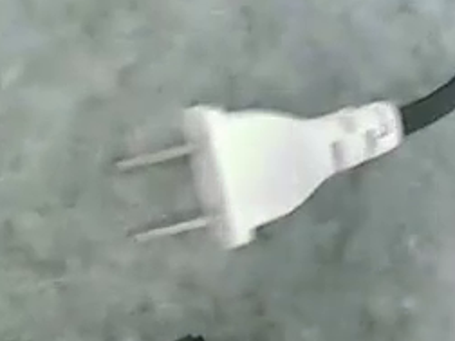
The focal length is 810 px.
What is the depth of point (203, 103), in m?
0.148
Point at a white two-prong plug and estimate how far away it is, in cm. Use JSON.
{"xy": [257, 161], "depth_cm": 14.9}
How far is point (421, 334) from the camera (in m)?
0.176
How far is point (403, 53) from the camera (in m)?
0.169
